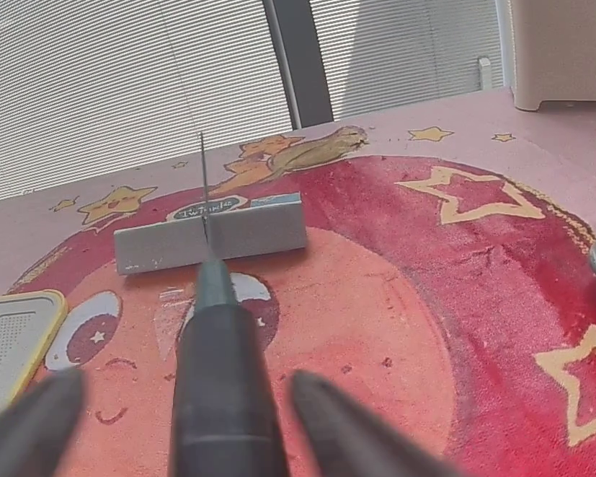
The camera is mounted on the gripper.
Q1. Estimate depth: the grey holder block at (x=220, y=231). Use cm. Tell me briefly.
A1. The distance from the camera to the grey holder block at (x=220, y=231) is 21.4 cm.

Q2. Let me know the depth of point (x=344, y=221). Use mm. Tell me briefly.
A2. From where the picture was taken, point (x=344, y=221) is about 241 mm away.

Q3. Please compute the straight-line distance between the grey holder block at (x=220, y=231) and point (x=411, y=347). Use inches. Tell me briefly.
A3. Measured point to point, the grey holder block at (x=220, y=231) and point (x=411, y=347) are 4.7 in apart.

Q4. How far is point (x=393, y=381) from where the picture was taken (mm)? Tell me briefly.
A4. In camera coordinates, point (x=393, y=381) has a depth of 138 mm.

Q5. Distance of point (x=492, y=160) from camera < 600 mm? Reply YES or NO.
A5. YES

